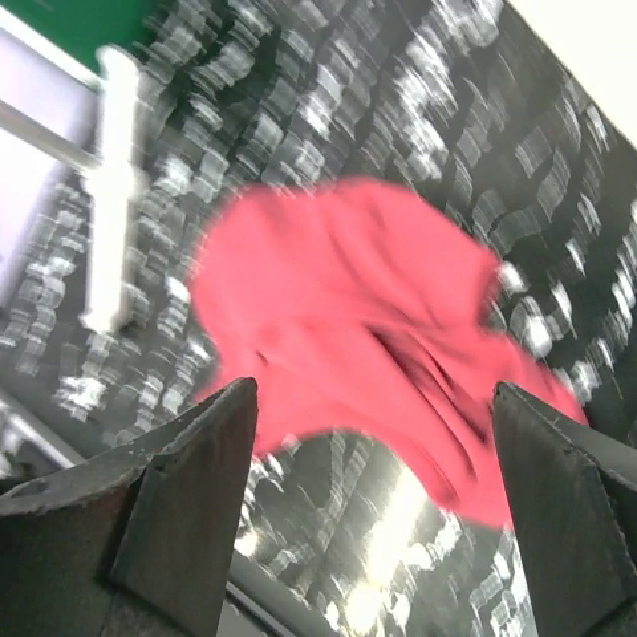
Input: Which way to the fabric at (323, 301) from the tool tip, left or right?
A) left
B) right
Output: A
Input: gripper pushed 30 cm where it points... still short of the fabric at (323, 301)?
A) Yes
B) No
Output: B
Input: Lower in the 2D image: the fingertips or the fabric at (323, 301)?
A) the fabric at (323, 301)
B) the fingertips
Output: B
